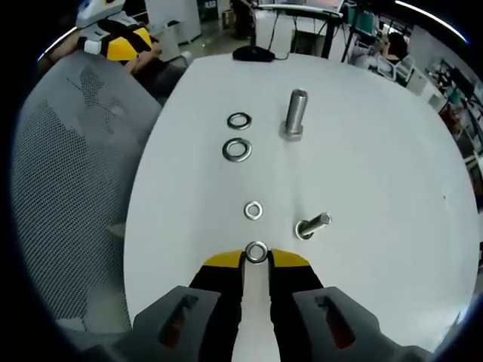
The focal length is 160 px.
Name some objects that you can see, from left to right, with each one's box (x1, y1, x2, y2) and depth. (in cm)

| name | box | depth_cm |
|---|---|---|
| silver metal bolt | [281, 89, 308, 140] | 18.9 |
| silver metal bolt | [295, 213, 332, 240] | 12.8 |

